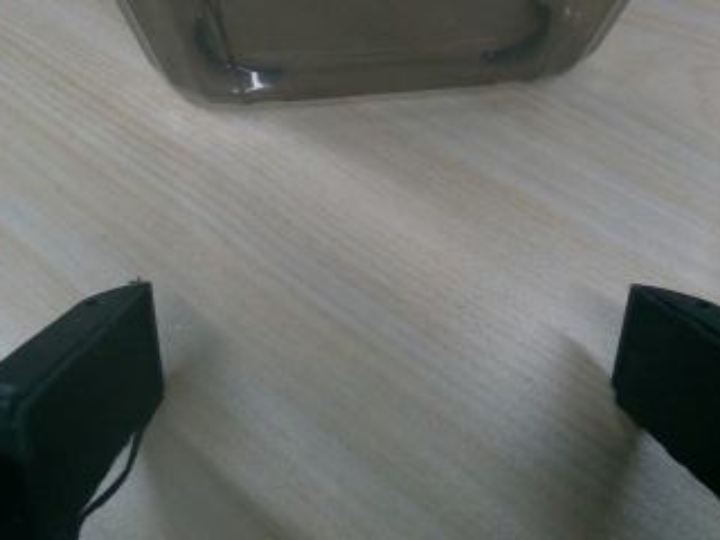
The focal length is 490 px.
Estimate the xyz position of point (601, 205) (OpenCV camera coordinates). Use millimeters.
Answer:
(59, -16, 120)

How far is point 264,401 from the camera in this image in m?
0.097

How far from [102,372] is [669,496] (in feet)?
0.326

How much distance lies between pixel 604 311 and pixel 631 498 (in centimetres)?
3.7

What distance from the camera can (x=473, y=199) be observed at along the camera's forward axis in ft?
0.395

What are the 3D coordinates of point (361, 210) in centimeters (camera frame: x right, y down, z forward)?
(0.0, -1.4, 11.8)

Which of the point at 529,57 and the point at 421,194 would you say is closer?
the point at 421,194

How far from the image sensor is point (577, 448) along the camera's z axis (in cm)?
9.4

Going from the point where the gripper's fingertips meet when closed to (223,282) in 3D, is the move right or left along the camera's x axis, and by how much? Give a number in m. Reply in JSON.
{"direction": "left", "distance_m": 0.035}

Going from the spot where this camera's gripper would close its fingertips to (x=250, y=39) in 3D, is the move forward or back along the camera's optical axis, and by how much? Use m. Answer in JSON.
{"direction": "forward", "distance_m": 0.029}

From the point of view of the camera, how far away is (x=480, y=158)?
0.126 metres

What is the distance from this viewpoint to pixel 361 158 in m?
0.125

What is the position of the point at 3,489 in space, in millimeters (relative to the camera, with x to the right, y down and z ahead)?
(-39, 24, 52)

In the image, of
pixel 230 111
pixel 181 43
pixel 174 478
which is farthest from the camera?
pixel 230 111

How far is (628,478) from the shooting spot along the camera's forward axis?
92mm

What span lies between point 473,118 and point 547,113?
2.0cm

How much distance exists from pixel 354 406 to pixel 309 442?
1.1cm

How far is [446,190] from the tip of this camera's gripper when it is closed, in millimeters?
32

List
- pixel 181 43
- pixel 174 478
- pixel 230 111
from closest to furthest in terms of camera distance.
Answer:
pixel 174 478, pixel 181 43, pixel 230 111

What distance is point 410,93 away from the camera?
136mm

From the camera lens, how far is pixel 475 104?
134 millimetres

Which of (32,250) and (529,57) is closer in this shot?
(32,250)

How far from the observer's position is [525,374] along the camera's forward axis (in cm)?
10.1

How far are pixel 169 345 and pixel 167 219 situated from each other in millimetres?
32

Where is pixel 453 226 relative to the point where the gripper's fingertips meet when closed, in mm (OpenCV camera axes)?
(17, -17, 4)

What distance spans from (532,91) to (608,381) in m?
0.081

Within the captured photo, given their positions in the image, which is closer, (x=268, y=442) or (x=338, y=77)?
(x=268, y=442)
